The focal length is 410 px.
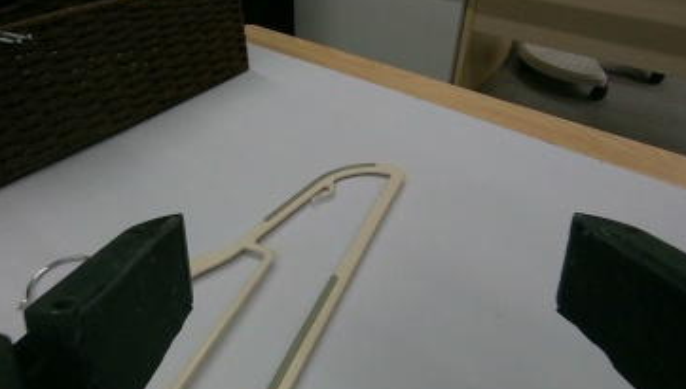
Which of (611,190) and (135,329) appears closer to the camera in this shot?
(135,329)

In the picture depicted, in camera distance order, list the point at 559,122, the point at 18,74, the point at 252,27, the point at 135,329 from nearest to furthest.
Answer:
the point at 135,329
the point at 18,74
the point at 559,122
the point at 252,27

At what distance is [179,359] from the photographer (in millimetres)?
244

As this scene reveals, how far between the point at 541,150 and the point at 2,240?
0.476m

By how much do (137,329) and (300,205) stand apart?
0.270 metres

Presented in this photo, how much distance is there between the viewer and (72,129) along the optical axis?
1.269 ft

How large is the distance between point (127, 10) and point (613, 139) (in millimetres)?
517

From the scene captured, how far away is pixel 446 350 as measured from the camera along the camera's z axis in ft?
0.815

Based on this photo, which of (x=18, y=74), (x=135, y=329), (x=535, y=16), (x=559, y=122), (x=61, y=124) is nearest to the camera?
(x=135, y=329)

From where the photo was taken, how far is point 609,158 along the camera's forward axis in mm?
427

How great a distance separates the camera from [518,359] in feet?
0.801

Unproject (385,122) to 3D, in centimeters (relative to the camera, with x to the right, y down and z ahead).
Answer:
(4.6, -7.7, 44.4)

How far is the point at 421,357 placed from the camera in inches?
9.64

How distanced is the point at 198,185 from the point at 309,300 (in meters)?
0.163

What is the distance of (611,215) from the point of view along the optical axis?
1.106ft

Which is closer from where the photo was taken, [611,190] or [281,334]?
[281,334]

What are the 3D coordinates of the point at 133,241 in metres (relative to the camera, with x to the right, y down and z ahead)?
(-0.040, 0.009, 0.077)

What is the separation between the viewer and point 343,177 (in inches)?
14.71

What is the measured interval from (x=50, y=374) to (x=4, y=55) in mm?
381

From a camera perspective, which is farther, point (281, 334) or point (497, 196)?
point (497, 196)

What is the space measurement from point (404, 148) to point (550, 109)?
1447 mm

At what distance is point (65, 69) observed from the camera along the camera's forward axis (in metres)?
0.365

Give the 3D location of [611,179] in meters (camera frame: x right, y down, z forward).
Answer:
(0.241, -0.013, 0.371)
